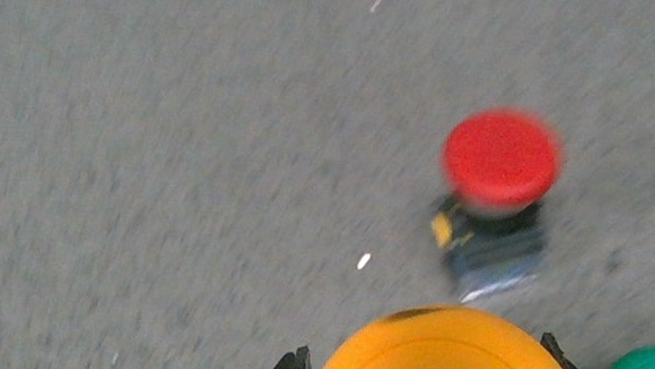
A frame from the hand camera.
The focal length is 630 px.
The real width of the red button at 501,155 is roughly 3.6 centimeters.
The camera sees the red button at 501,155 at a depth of 20.1 centimeters.
